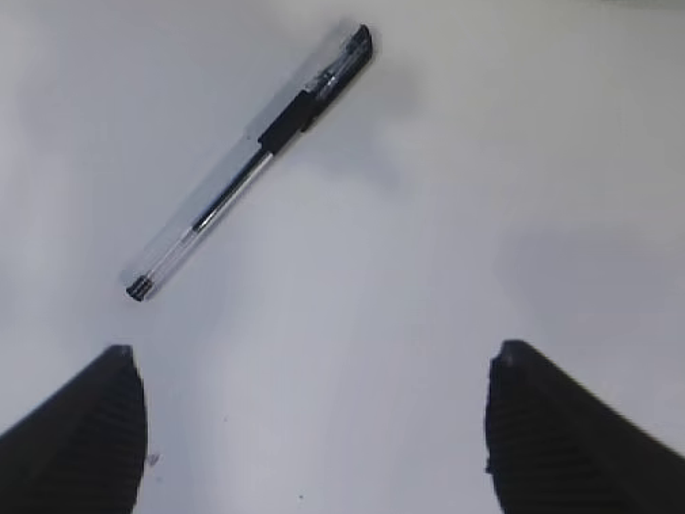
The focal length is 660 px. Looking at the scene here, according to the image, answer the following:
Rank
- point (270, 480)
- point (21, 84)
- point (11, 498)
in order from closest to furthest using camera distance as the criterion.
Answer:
point (11, 498) < point (21, 84) < point (270, 480)

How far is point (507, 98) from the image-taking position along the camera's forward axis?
11.78 inches

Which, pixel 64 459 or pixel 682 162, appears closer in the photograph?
pixel 64 459

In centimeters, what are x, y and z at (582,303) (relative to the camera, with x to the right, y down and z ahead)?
(10.9, 2.1, 30.9)

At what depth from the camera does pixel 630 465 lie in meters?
0.081

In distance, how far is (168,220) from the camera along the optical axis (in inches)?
10.97

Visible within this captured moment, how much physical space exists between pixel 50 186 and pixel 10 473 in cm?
21.6

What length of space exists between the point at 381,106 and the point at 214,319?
11.8cm

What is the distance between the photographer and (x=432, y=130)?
29.4 centimetres

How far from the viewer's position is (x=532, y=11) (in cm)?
29.9

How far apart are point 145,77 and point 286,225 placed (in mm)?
86

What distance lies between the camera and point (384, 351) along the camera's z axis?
0.296m

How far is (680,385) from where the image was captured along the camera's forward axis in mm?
318

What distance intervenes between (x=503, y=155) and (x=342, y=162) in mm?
73

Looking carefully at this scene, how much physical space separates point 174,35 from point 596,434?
24.3 cm

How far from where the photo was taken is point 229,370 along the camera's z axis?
0.286 meters

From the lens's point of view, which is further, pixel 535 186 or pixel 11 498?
pixel 535 186

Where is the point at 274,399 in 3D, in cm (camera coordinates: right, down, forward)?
(-2.9, 6.1, 28.9)

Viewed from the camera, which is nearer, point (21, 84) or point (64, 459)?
point (64, 459)

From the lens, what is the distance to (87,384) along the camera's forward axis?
3.93 inches

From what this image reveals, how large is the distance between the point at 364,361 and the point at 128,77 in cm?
15.7

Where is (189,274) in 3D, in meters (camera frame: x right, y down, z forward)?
(-0.065, 0.007, 0.281)

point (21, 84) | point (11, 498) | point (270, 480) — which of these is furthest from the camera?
point (270, 480)
